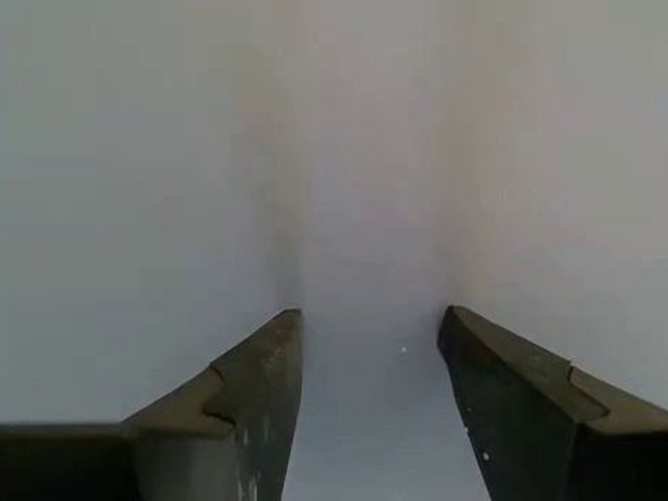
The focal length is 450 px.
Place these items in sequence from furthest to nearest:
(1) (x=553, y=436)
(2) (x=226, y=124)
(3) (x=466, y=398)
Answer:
(2) (x=226, y=124) → (3) (x=466, y=398) → (1) (x=553, y=436)

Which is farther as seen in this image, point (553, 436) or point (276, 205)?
point (276, 205)

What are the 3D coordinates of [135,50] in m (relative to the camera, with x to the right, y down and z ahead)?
(-0.053, -0.054, 0.122)

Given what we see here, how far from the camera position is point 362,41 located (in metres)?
0.116

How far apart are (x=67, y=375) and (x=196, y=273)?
0.048 m

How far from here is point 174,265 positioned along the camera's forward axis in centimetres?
12.3

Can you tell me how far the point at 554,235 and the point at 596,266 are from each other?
1.3cm

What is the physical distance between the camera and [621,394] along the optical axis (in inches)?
2.53

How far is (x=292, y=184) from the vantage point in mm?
119

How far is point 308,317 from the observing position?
0.119 metres

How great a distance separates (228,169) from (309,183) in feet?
0.072

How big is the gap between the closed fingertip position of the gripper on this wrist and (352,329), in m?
0.012

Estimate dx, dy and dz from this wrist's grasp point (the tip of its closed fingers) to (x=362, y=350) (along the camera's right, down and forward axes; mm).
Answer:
(-5, 7, 9)

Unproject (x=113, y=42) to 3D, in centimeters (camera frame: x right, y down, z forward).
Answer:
(-6.0, -5.6, 12.3)

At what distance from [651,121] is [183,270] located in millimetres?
125

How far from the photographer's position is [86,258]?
0.125 m

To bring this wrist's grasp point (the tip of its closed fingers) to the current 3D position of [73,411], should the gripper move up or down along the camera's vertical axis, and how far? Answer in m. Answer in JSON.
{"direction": "down", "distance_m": 0.026}

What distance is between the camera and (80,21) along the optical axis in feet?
0.406

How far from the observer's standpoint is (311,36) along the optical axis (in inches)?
4.62

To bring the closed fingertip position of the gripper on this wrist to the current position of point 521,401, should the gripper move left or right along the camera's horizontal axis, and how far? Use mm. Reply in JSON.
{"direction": "right", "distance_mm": 19}

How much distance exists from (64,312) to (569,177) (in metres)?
0.139

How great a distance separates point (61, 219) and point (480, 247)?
0.372 ft

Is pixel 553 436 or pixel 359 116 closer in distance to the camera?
pixel 553 436

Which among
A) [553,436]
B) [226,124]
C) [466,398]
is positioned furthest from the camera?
[226,124]

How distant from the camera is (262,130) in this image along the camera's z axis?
0.391ft

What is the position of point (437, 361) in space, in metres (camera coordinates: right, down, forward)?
(0.027, 0.028, 0.116)
